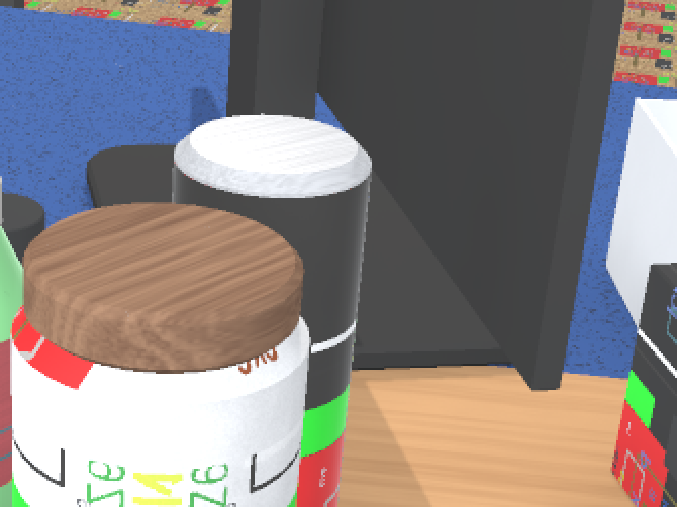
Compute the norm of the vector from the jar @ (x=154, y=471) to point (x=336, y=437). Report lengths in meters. 0.107
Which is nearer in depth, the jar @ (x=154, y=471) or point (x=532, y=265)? jar @ (x=154, y=471)
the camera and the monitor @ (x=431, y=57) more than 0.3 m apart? yes
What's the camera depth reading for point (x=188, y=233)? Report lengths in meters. 0.376
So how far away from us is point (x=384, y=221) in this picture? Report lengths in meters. 0.700
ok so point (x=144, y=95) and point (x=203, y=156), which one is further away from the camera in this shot point (x=144, y=95)
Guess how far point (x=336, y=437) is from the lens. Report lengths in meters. 0.446
